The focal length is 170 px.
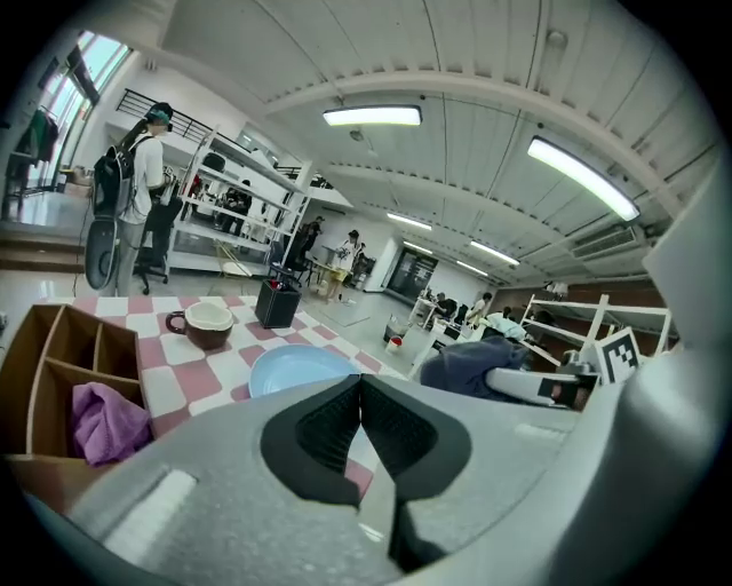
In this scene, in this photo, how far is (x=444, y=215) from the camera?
3601 mm

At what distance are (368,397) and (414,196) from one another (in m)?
4.002

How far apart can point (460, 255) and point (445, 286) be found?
3.509 feet

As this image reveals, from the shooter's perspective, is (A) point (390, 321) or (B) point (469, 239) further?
(B) point (469, 239)

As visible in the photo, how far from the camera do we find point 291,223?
314.7cm

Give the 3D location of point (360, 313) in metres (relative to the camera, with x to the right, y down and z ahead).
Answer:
(-0.019, 0.479, 3.662)

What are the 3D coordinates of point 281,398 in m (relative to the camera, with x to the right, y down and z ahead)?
(-0.037, 0.050, 0.069)

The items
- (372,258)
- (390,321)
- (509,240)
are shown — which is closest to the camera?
(390,321)

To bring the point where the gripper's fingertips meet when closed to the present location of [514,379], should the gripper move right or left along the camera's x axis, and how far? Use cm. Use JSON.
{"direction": "right", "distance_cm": 14.5}

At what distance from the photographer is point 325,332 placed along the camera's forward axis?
581 mm

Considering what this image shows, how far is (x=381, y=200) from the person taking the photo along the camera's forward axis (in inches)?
165.79

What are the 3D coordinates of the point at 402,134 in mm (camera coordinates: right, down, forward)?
(534, -2071, 1797)

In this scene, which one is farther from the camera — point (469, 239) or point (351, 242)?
point (469, 239)

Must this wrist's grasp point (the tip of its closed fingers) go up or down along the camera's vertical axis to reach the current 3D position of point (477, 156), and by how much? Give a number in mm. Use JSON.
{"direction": "up", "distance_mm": 1711}

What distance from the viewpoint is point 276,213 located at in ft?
10.641

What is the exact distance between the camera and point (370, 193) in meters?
4.019

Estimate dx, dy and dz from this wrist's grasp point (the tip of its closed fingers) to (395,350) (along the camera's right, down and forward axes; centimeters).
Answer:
(48.0, 82.8, 231.5)

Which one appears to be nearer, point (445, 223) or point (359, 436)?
point (359, 436)

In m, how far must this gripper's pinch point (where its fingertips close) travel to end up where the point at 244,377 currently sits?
0.292

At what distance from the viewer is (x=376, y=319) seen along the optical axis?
361.6 cm

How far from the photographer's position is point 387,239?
5078mm

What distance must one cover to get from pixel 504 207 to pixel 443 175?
1.140m

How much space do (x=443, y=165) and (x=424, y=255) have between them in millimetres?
3159

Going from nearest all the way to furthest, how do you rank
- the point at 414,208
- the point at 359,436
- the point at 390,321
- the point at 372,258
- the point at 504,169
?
1. the point at 359,436
2. the point at 504,169
3. the point at 390,321
4. the point at 414,208
5. the point at 372,258

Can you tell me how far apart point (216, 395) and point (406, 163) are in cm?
332.9

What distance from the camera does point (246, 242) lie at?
2.532m

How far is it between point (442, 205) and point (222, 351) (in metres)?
3.983
